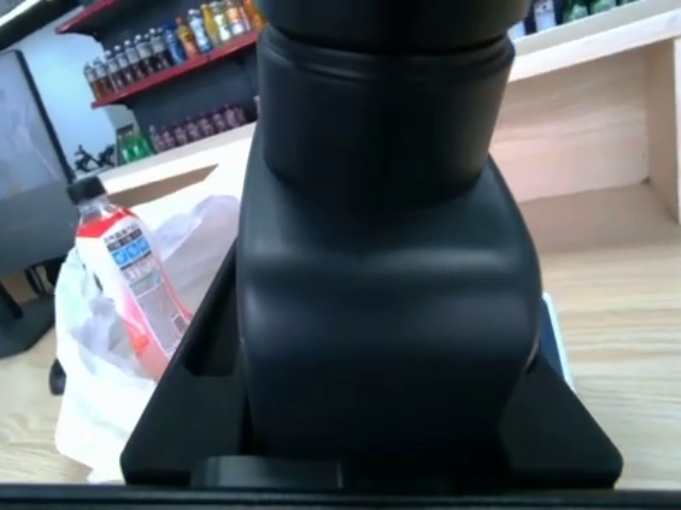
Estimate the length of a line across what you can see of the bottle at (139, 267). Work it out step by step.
Actual span ≈ 5.9 cm
Edge pixels: (102, 288), (160, 256)
Apparent span = sqrt((160 - 102)^2 + (288 - 256)^2) = 66 px
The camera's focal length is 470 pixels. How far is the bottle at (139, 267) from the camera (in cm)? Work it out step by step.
Distance from the camera = focal length * actual span / apparent span = 470 * 5.9 / 66 = 42.0 cm
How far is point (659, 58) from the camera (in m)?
0.402
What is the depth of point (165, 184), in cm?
70.3
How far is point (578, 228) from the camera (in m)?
0.471
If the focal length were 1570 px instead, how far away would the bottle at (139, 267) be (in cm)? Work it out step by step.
Distance from the camera = focal length * actual span / apparent span = 1570 * 5.9 / 66 = 140.3 cm
